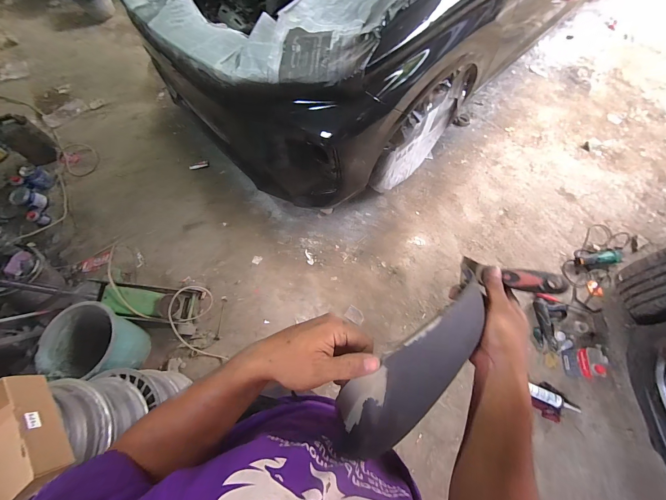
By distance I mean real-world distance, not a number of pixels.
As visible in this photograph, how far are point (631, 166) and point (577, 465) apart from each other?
172.5 centimetres

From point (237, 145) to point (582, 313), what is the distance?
1.915 metres

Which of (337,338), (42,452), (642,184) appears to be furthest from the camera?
(642,184)

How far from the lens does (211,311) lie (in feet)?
5.299

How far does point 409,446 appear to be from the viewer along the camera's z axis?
131.6 centimetres

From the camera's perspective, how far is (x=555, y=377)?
1403mm

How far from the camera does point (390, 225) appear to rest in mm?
1723

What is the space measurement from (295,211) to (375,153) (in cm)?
66.3

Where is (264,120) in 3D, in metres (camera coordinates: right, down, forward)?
(-0.350, -0.664, 1.540)

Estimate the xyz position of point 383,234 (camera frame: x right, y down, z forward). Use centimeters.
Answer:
(28.8, -9.1, 170.9)

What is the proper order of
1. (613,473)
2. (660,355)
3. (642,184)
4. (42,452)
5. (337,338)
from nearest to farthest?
1. (337,338)
2. (42,452)
3. (660,355)
4. (613,473)
5. (642,184)

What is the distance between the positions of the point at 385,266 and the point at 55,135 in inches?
96.23

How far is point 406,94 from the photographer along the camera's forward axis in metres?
1.169

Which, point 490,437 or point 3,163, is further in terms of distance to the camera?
point 3,163

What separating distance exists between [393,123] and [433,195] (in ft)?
2.201

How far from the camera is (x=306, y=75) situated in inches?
36.88

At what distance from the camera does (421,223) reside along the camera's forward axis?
67.13 inches

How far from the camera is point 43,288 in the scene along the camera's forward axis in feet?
5.114

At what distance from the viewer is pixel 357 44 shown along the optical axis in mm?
932

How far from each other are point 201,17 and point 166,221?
3.722 feet

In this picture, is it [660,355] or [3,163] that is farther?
[3,163]

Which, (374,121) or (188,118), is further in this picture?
(188,118)

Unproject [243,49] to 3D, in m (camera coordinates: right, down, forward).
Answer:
(-0.304, -0.678, 1.015)
